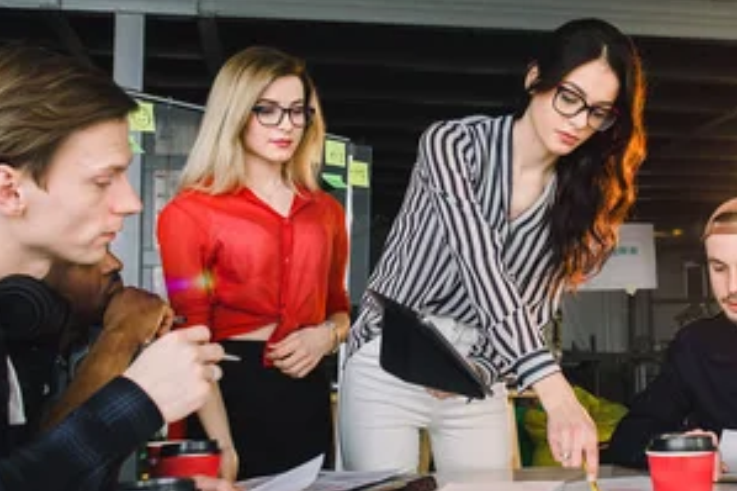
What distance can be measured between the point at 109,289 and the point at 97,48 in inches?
150

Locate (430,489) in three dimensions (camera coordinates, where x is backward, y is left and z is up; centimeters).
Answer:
(-163, -10, -40)

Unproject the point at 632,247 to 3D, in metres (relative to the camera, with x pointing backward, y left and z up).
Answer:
(-9.60, -2.57, -0.02)

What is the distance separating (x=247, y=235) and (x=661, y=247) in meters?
9.12

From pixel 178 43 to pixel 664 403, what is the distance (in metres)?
3.39

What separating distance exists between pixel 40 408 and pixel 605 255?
1.17 metres

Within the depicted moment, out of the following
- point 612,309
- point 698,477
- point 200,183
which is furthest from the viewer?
point 612,309

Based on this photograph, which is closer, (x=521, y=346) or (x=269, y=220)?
(x=521, y=346)

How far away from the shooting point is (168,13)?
173 inches

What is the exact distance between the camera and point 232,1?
4.40 metres

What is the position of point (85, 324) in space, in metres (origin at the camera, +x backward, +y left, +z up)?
(-1.56, 0.41, -0.12)

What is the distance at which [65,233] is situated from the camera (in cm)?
122

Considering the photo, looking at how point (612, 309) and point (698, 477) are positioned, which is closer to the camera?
point (698, 477)

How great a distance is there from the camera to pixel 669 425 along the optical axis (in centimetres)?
232

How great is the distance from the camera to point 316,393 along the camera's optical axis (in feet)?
8.13

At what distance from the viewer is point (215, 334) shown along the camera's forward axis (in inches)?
93.2

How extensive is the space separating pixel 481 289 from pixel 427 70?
3807 millimetres

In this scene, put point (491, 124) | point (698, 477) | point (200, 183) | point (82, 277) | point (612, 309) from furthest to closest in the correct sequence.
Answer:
point (612, 309), point (200, 183), point (491, 124), point (82, 277), point (698, 477)

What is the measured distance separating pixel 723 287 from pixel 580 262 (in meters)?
0.65

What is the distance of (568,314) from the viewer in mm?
10573

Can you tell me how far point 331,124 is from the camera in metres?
6.58

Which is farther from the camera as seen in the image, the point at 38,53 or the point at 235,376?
the point at 235,376

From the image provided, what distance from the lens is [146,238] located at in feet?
12.9
